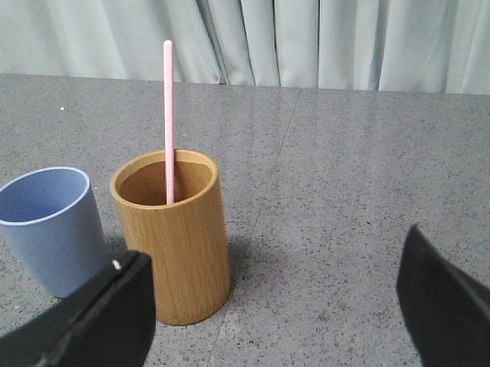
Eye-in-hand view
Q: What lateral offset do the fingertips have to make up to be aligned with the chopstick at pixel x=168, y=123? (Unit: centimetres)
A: 8.3cm to the left.
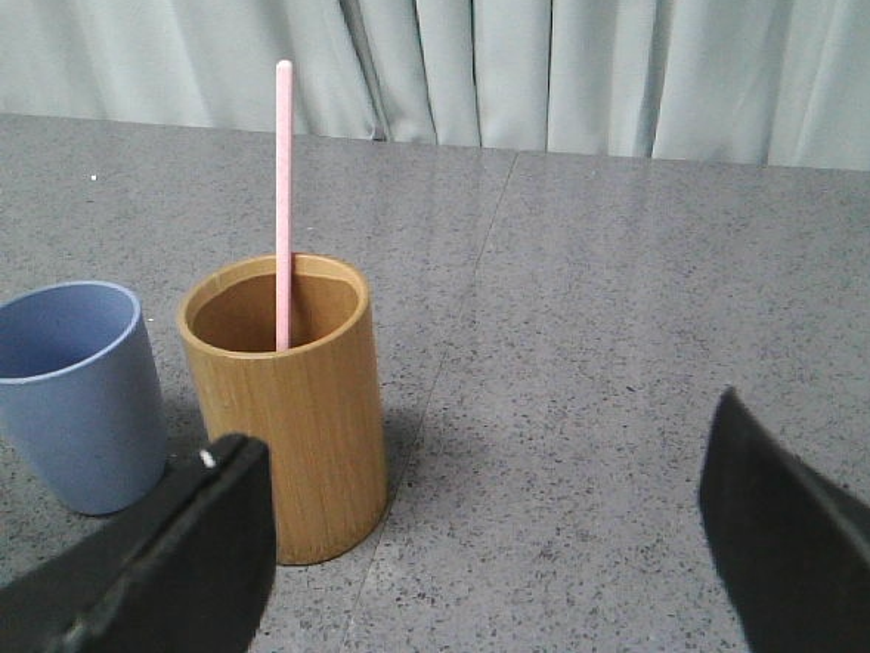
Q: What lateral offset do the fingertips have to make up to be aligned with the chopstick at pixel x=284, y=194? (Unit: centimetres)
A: 8.8cm to the left.
